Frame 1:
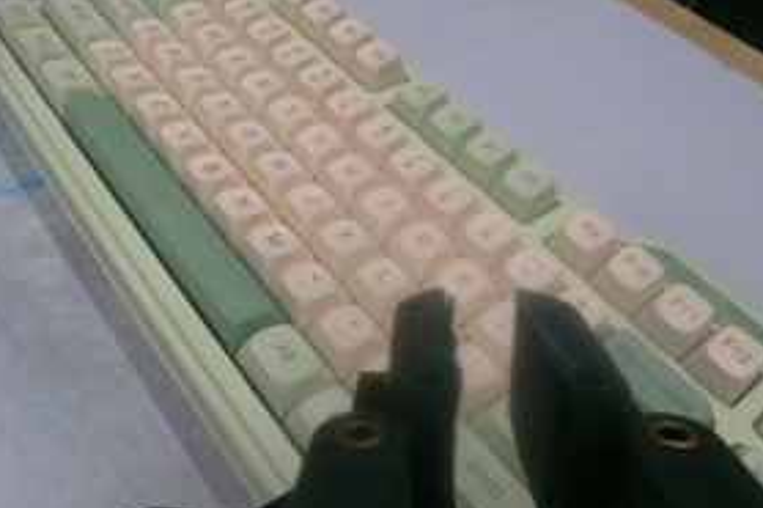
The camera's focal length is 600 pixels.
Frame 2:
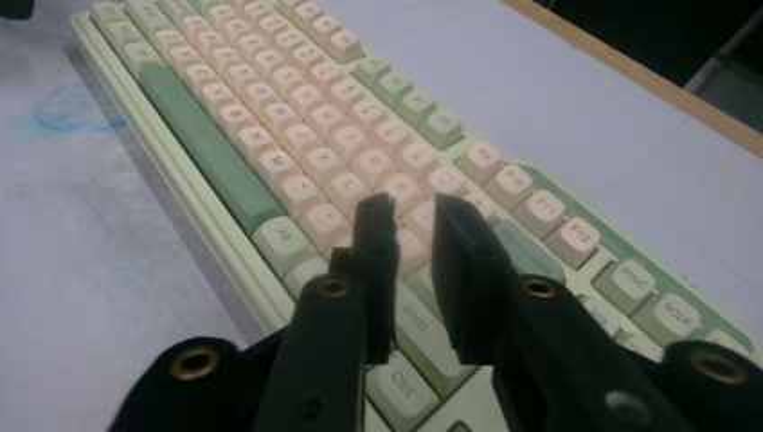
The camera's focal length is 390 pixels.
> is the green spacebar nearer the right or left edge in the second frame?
Left
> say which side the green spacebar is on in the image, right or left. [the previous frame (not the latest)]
Left
